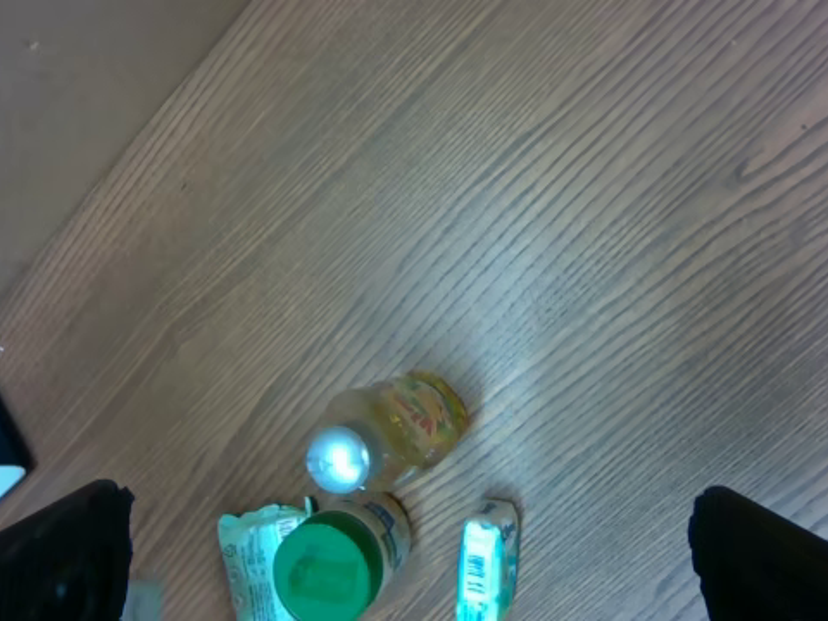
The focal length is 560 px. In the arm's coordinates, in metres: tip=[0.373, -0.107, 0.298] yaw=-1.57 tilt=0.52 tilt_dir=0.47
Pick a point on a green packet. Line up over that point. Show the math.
Green packet: at (250, 533)
Where the gripper would land: (537, 373)
Gap right in the image ~ -0.215 m
Gap up in the image ~ -0.130 m
Image right, in the arm's axes = (cos(yaw), sin(yaw)) = (cos(-1.57), sin(-1.57)) = (0.001, -1.000)
Image up, in the arm's axes = (-sin(yaw), cos(yaw)) = (1.000, 0.001)
Move = gap right * image right + gap up * image up = -0.215 * (0.001, -1.000) + (-0.130) * (1.000, 0.001) = (-0.130, 0.215) m
New position = tip + move = (0.373, -0.107) + (-0.130, 0.215) = (0.243, 0.108) m
Length of the move = sqrt((-0.130)**2 + 0.215**2) = 0.251 m
Lined up already (within 0.02 m)? 0.251 >= 0.02, so no
